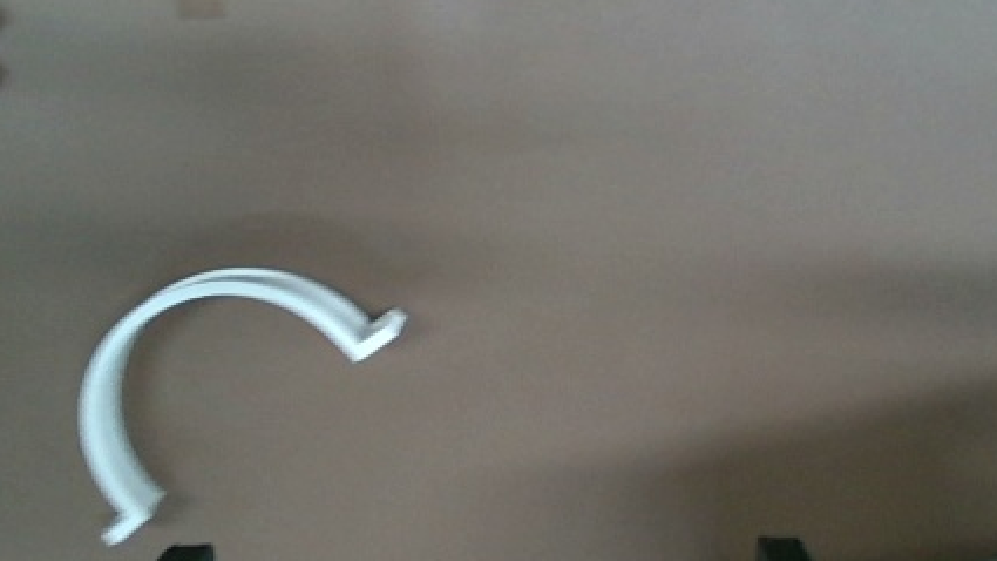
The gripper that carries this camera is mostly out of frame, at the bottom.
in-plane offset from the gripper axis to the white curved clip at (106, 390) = 0.222 m to the left; 0.057 m down.
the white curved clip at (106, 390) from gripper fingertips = 0.382 m.
